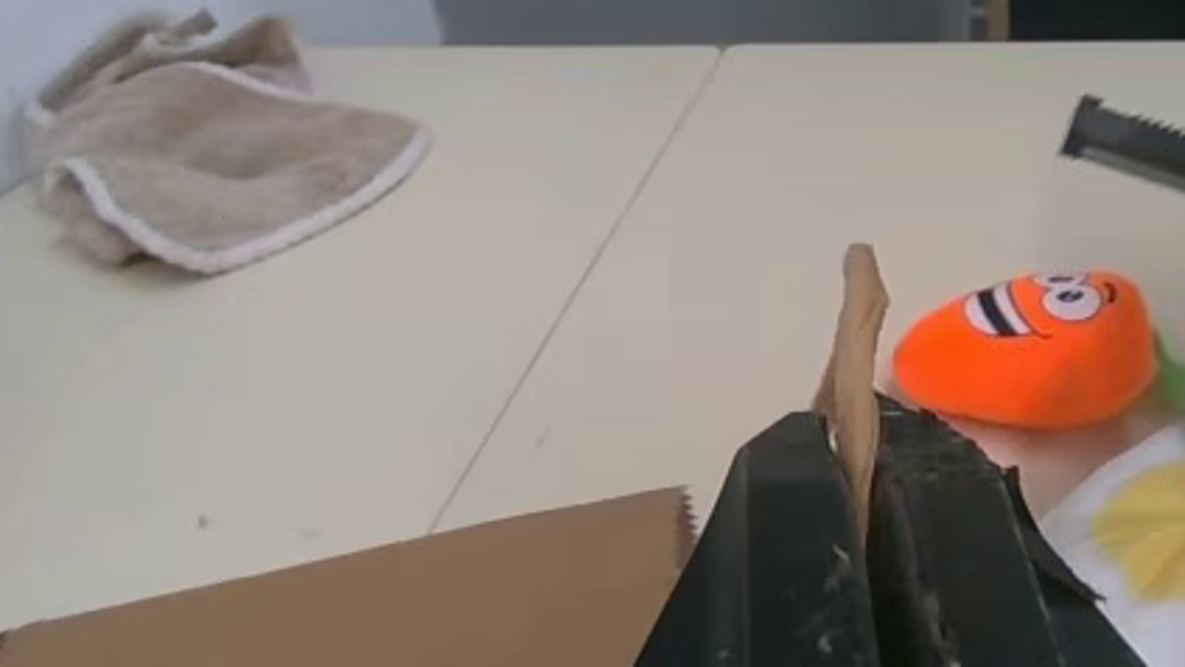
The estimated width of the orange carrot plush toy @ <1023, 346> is 5.8 centimeters.
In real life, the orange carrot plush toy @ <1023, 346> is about 9.4 centimeters long.
